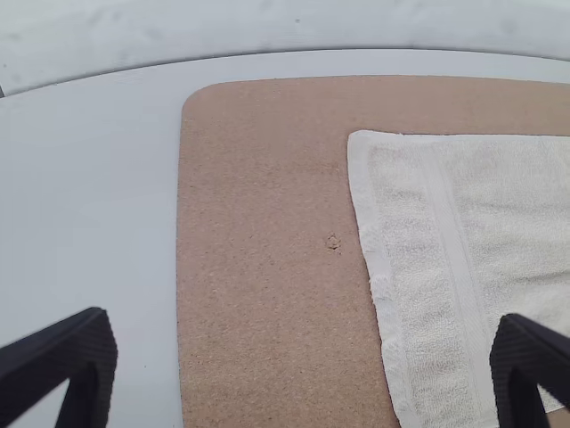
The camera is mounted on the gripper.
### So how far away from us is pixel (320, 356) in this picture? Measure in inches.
It's roughly 13.0 inches from the lens.

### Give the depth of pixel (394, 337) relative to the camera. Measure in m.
Somewhere near 0.340 metres.

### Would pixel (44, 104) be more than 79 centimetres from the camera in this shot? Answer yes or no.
No

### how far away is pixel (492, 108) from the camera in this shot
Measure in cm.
Roughly 47.3 centimetres.

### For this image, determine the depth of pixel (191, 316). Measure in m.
About 0.340 metres.

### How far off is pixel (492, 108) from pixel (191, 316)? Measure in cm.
Looks like 36.1 centimetres.

